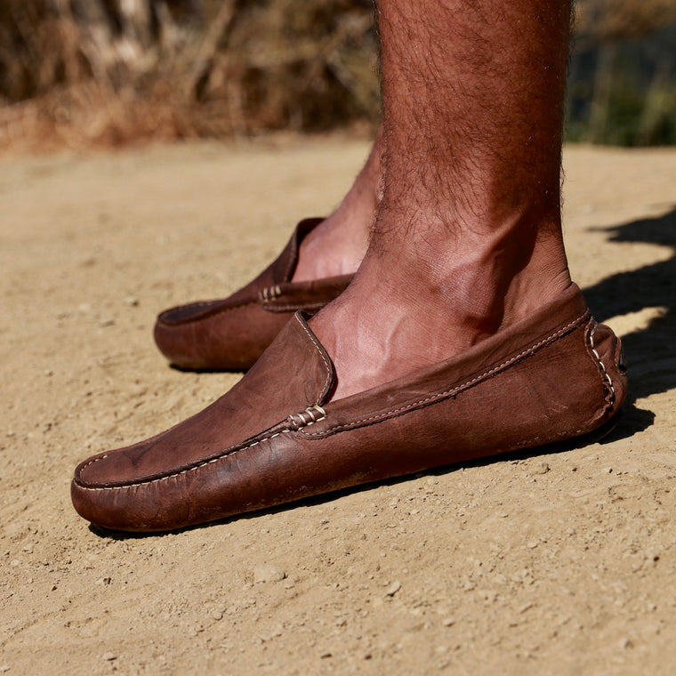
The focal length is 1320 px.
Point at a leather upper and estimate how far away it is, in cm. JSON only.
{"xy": [361, 427], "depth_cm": 65.9}
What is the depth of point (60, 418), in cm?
85.5
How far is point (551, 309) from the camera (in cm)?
65.9
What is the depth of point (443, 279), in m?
0.663
